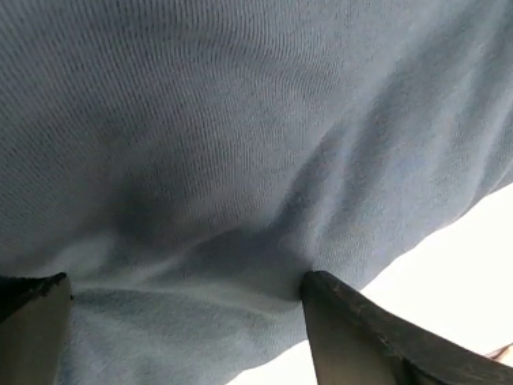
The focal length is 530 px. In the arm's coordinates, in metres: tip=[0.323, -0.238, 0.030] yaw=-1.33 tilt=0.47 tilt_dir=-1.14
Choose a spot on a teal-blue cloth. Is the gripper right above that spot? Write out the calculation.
Teal-blue cloth: pixel (177, 97)
Where the gripper would land: (180, 279)
Offset right in the image: about 0.001 m
Offset up in the image: about 0.059 m
Image right, in the arm's axes = (cos(yaw), sin(yaw)) = (cos(-1.33), sin(-1.33)) = (0.238, -0.971)
Image up, in the arm's axes = (-sin(yaw), cos(yaw)) = (0.971, 0.238)
Move = offset right * image right + offset up * image up = 0.001 * (0.238, -0.971) + 0.059 * (0.971, 0.238) = (0.058, 0.013) m
New position = tip + move = (0.323, -0.238) + (0.058, 0.013) = (0.381, -0.225) m
Length of the move = sqrt(0.058^2 + 0.013^2) = 0.059 m
Lined up (within 0.02 m)? 0.059 >= 0.02, so no
